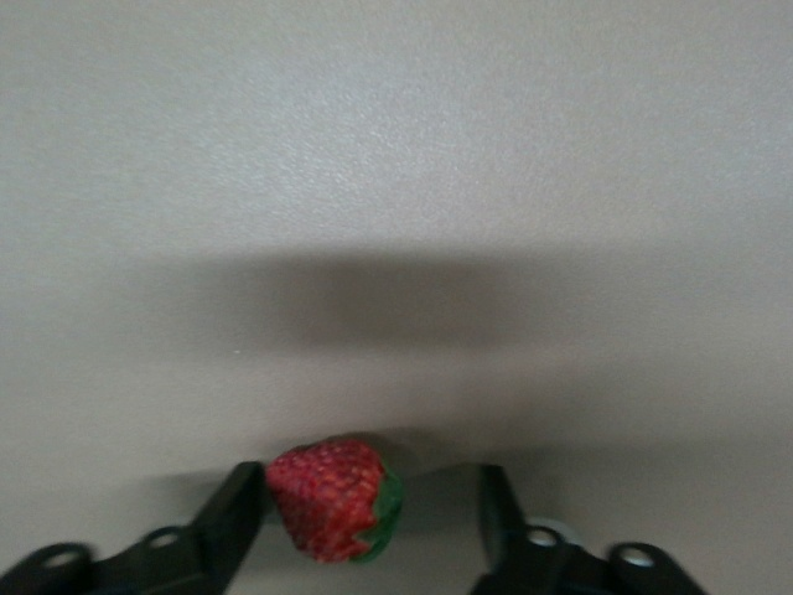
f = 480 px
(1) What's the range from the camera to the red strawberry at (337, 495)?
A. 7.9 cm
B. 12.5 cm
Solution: B. 12.5 cm
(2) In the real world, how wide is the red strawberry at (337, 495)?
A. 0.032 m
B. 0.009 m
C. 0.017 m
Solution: A. 0.032 m
